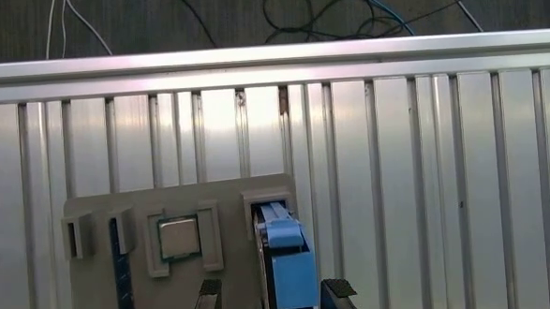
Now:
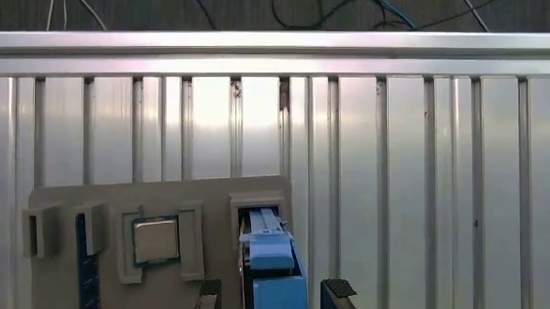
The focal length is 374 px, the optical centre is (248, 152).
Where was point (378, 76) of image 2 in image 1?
[365, 79]
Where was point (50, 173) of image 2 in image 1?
[80, 185]
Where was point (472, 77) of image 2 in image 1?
[449, 74]
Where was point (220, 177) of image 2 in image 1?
[232, 178]
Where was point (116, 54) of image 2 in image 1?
[131, 75]
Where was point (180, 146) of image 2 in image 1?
[194, 153]
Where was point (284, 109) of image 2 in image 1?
[284, 114]
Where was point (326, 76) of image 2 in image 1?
[319, 82]
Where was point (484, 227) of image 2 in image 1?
[469, 207]
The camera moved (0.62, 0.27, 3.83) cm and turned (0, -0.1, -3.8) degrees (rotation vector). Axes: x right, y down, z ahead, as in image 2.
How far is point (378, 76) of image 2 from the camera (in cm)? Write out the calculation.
Same point in image 1: (365, 79)
Lens distortion: small
Without the rotation = (365, 79) rotated by (0, 0.1, 3.8) degrees = (370, 87)
Shift in y = 87 - 76 = 11 px
Pixels from centre = 87 - 152 = -65 px
Depth = (focal length * move down - pixels from centre * move ahead) / shift = (374 * 0.27 - (-65) * 3.83) / 11 = (100.98 - (-248.95)) / 11 = 349.93 / 11 = 31.8 cm
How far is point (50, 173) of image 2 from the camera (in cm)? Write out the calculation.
Same point in image 1: (80, 185)
Lens distortion: small
Without the rotation = (80, 185) rotated by (0, 0.1, 3.8) degrees = (79, 174)
Shift in x = 79 - 50 = 29 px
Pixels from centre = 79 - 248 = -169 px
Depth = (focal length * move right - pixels from centre * move ahead) / shift = (374 * 0.62 - (-169) * 3.83) / 29 = (231.88 - (-647.27)) / 29 = 879.15 / 29 = 30.3 cm
